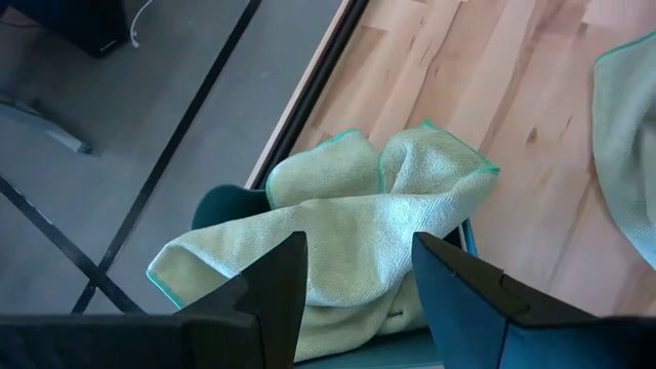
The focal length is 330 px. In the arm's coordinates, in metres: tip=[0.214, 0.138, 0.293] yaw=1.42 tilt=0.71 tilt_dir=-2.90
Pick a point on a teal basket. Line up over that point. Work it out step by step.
Teal basket: at (221, 205)
Spot straight below the gripper: (423, 277)
Offset right in the image ~ -0.201 m
Offset up in the image ~ 0.076 m
Image right, in the arm's axes = (cos(yaw), sin(yaw)) = (cos(1.42), sin(1.42)) = (0.150, 0.989)
Image up, in the arm's axes = (-sin(yaw), cos(yaw)) = (-0.989, 0.150)
Move = offset right * image right + offset up * image up = -0.201 * (0.150, 0.989) + 0.076 * (-0.989, 0.150) = (-0.105, -0.187) m
Target = tip + move = (0.214, 0.138) + (-0.105, -0.187) = (0.109, -0.049) m
Distance to move = sqrt((-0.105)**2 + (-0.187)**2) = 0.214 m
Lined up to begin with (within 0.02 m)? 0.214 >= 0.02, so no
